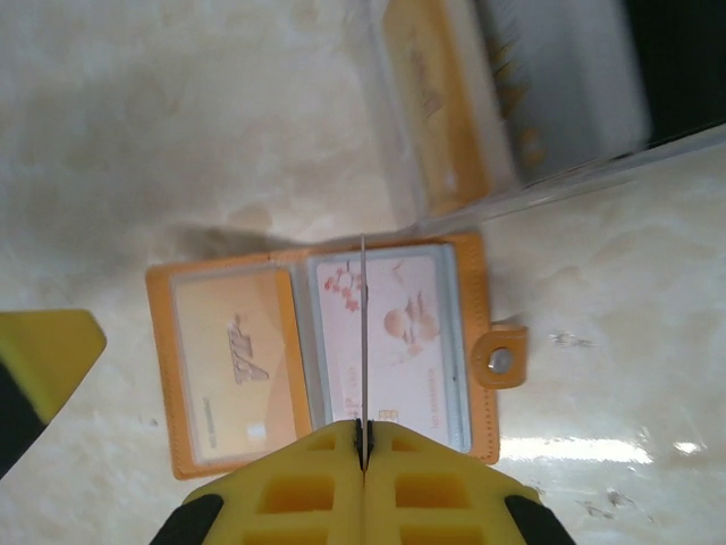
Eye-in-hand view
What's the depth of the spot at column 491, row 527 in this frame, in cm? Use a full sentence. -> The spot at column 491, row 527 is at a depth of 5.6 cm.
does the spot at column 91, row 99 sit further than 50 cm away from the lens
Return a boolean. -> False
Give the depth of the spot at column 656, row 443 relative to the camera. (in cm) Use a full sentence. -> Measured from the camera, the spot at column 656, row 443 is 18.1 cm away.
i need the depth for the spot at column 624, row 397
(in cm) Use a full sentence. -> The spot at column 624, row 397 appears at a camera distance of 18.3 cm.
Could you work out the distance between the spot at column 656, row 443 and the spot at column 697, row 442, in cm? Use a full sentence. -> From the spot at column 656, row 443 to the spot at column 697, row 442 it is 1.4 cm.
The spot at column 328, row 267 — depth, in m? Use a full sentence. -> The spot at column 328, row 267 is at a depth of 0.203 m.
